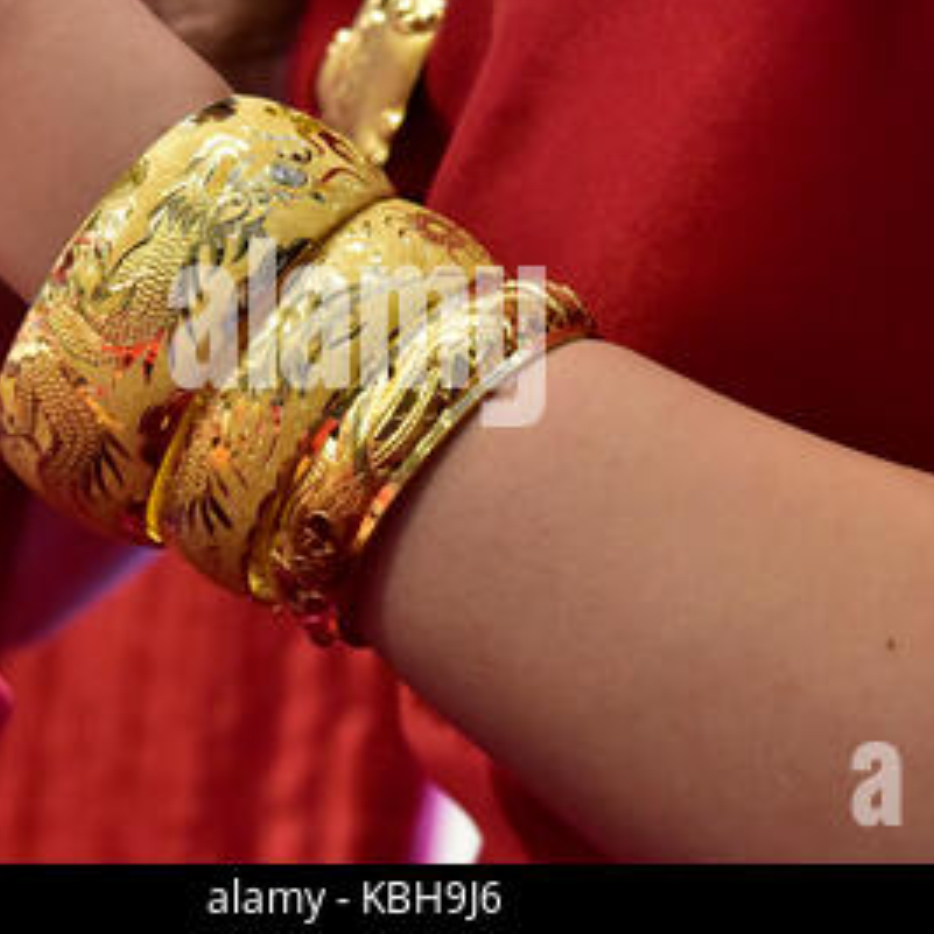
quick q: the stack of gold bangles at pixel (274,379) under 20 cm from the cam? (Y/N) N
depth of the gold charm at pixel (383,57)
Use cm. Digits only. 53.6
How much distance separates the camera from pixel (561,110)? Use cm. Digits only. 48.0
What's the distance to the gold bangle at pixel (138,306) from the camera position? Use cm. Digits only. 40.9
Estimate the true distance between pixel (561,110) and the stack of gold bangles at pixel (274,379). Use cm. Digits only. 10.0
How much distance lies between the gold bangle at pixel (138,306) and pixel (173,512), point to point? Use cm. Digits only. 3.0
